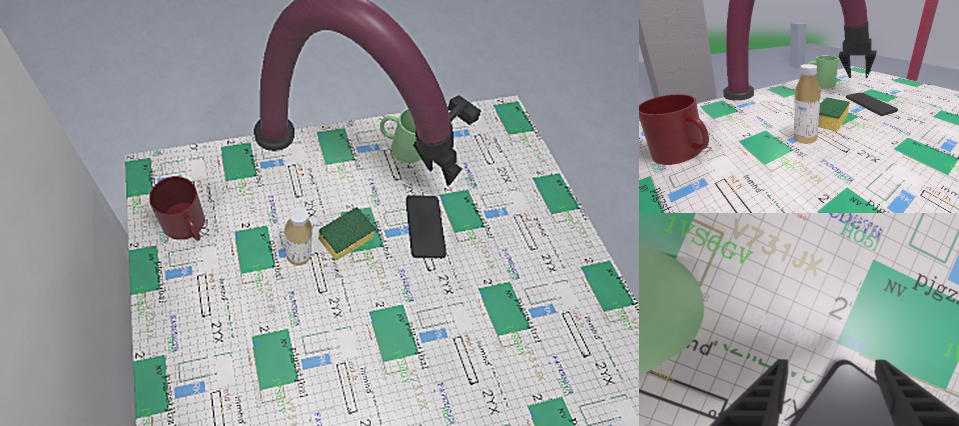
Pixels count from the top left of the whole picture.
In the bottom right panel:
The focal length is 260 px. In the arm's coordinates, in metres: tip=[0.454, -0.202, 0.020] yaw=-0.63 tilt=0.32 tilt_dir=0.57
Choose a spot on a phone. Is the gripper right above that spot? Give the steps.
Phone: at (845, 414)
Going straight down, the gripper lands at: (817, 346)
Offset right in the picture: about 0.018 m
Offset up in the picture: about -0.047 m
Picture right, in the arm's axes = (cos(yaw), sin(yaw)) = (cos(-0.63), sin(-0.63)) = (0.808, -0.589)
Picture up, in the arm's axes = (-sin(yaw), cos(yaw)) = (0.589, 0.808)
Move = offset right * picture right + offset up * picture up = 0.018 * (0.808, -0.589) + (-0.047) * (0.589, 0.808) = (-0.013, -0.049) m
Target = tip + move = (0.454, -0.202) + (-0.013, -0.049) = (0.441, -0.251) m
Distance to move = sqrt((-0.013)^2 + (-0.049)^2) = 0.051 m
Lined up (within 0.02 m)? 0.051 >= 0.02, so no
